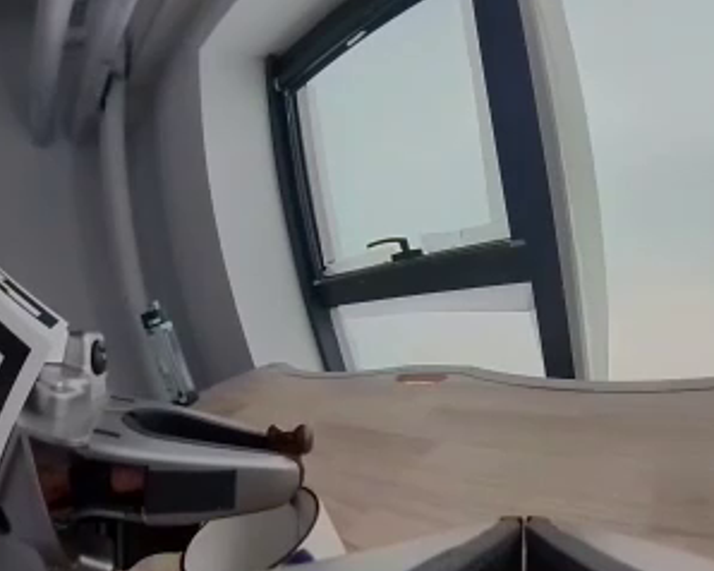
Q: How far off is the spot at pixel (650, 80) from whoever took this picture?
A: The depth at the spot at pixel (650, 80) is 54.7 cm.
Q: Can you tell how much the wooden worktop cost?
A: No, I can't tell the worktop's price from a photo.
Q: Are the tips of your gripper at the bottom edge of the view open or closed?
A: Closed, tips together
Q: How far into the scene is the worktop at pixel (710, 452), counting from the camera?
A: Looking through the camera, the worktop at pixel (710, 452) is about 17.3 cm away.
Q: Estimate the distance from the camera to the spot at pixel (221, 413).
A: The range from the camera to the spot at pixel (221, 413) is 77.3 cm.
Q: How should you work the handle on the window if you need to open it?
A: Grip the dark handle gently and turn it slowly without forcing it.
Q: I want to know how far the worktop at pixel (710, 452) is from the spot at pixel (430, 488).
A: From the worktop at pixel (710, 452) to the spot at pixel (430, 488) it is 25.3 cm.
